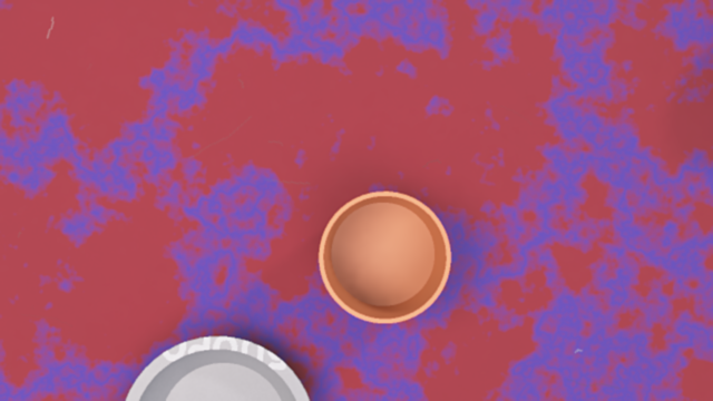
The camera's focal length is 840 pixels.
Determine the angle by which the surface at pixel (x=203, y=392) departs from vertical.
90°

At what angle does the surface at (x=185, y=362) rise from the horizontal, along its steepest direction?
61°

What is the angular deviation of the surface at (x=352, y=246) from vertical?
90°

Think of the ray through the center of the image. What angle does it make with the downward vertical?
2°

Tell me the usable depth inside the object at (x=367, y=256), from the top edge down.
2.8 centimetres

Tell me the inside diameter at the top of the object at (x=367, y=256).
3.9 centimetres

